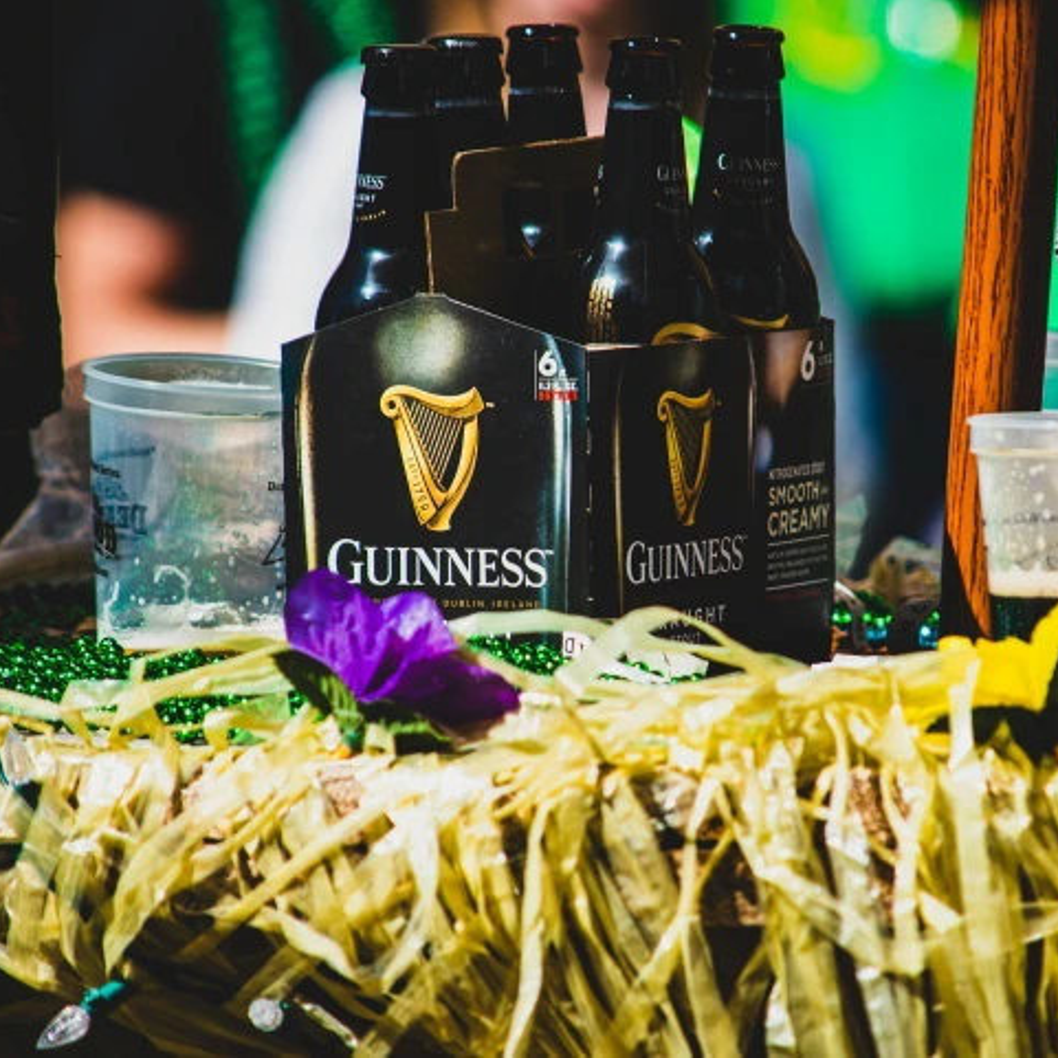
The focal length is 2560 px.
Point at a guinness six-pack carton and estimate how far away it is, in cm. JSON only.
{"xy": [564, 447], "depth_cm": 85.5}
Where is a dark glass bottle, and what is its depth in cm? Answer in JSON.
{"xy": [751, 188], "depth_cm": 94.7}
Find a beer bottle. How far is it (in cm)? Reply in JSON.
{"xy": [643, 214], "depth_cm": 89.9}
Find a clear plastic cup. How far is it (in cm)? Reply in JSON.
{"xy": [185, 498], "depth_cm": 93.7}
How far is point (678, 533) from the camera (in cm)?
87.5
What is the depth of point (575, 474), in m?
0.85
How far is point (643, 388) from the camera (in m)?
0.86
